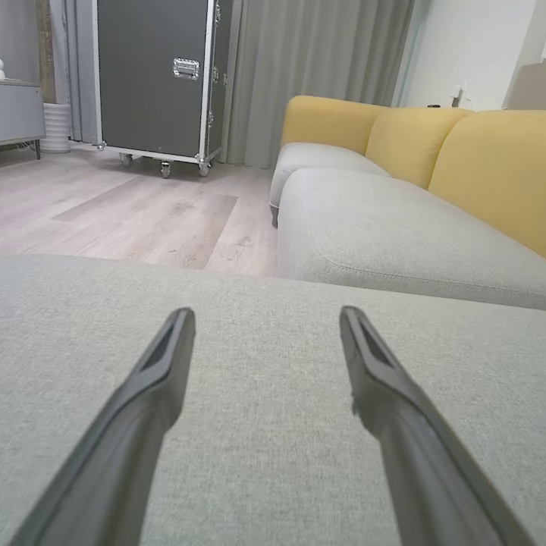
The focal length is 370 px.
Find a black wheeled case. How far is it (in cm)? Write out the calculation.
Position in the image: (155, 76)
Edge pixels: (98, 88), (211, 88)
Size in pixels = 211 - 98 = 113 px
Actual size: about 71.2 cm
Depth = focal length * actual size / size in pixels = 370 * 71.2 / 113 = 233.1 cm
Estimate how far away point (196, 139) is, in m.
2.413
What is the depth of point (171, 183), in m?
2.393
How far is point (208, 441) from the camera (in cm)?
21.1
